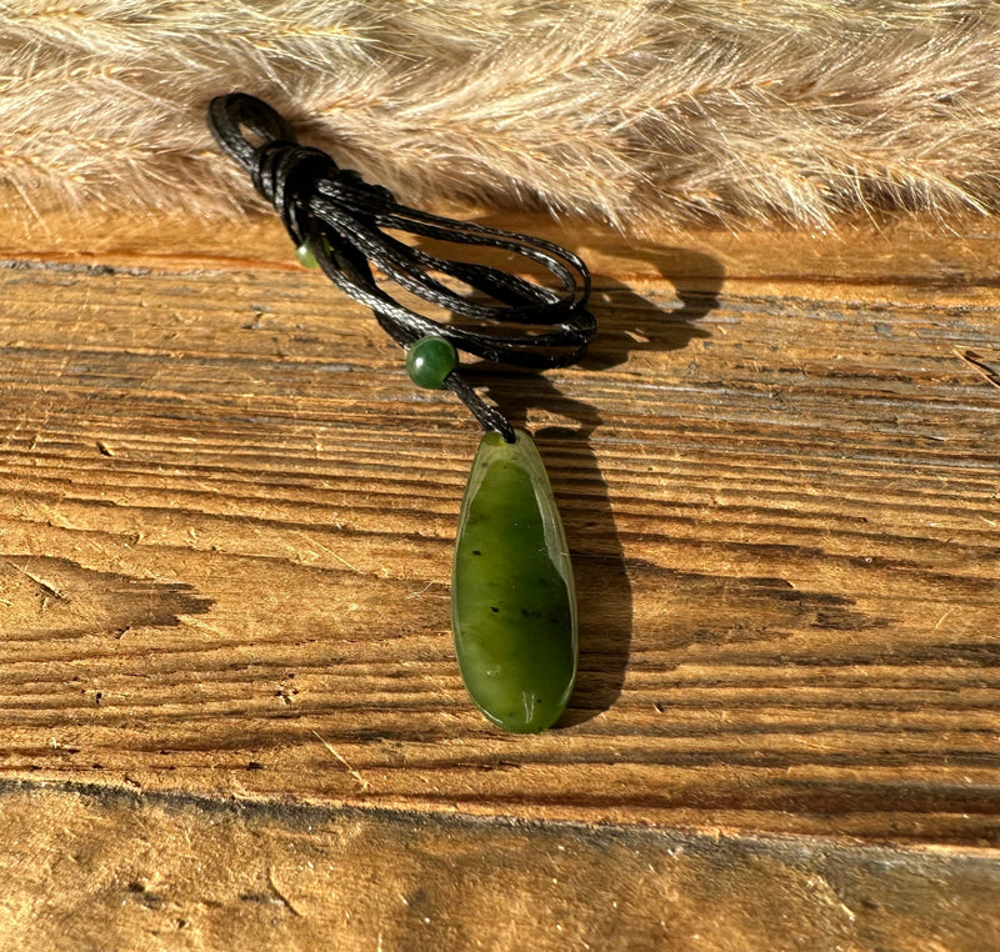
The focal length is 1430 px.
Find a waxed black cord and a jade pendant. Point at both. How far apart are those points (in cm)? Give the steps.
Waxed black cord: at (366, 242), depth ≈ 20.2 cm
Jade pendant: at (514, 590), depth ≈ 18.0 cm
Difference in the image plane ≈ 5.2 cm
Depth difference = 20.2 - 18.0 = 2.2 cm
Total distance = sqrt(difference in the image plane^2 + depth difference^2) = sqrt(5.2^2 + 2.2^2) = 5.6 cm
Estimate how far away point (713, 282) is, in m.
0.213
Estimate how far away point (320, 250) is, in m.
0.205
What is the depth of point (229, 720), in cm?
17.7
